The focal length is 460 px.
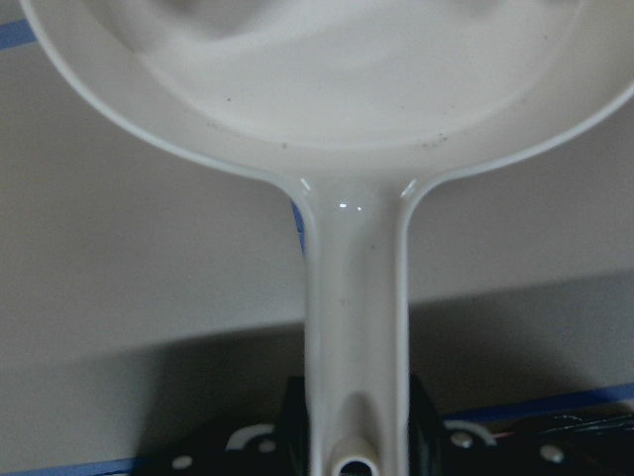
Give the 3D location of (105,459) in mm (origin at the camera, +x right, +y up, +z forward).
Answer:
(-126, -130, 272)

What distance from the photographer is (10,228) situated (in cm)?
23.5

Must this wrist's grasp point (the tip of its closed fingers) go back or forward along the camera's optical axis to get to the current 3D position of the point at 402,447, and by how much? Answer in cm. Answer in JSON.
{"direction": "back", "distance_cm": 1.8}

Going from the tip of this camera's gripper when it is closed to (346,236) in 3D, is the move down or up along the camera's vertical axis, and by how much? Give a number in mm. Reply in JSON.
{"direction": "up", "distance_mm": 59}

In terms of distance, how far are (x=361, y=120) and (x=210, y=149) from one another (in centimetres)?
6.8

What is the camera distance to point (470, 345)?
0.240m

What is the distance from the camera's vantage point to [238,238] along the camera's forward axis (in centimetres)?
23.1

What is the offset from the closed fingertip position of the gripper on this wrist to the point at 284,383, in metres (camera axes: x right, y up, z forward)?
(-0.030, -0.021, 0.091)

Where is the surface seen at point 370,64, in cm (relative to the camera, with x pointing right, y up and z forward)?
(2.3, 7.7, 20.3)

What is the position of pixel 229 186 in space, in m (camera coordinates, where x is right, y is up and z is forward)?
(-0.043, 0.026, 0.224)

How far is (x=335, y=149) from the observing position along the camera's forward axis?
0.204m

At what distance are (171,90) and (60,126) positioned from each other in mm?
63

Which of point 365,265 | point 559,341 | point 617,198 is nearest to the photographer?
point 365,265

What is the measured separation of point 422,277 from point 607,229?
9.1 cm

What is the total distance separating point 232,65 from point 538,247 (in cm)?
16.7

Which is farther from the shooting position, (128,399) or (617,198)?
(128,399)

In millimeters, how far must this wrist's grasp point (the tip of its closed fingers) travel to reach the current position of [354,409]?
17

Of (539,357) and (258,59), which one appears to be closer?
(258,59)

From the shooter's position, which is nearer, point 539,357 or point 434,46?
point 434,46

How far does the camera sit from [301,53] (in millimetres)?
203

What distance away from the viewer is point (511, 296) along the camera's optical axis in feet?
0.760

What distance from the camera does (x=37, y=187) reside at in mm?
228

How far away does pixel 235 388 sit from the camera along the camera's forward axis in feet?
0.834

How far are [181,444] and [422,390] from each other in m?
0.178

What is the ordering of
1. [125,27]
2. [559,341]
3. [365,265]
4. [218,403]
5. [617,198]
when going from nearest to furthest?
[365,265], [125,27], [617,198], [559,341], [218,403]

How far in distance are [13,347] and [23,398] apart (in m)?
0.032

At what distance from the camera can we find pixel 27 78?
0.214 m
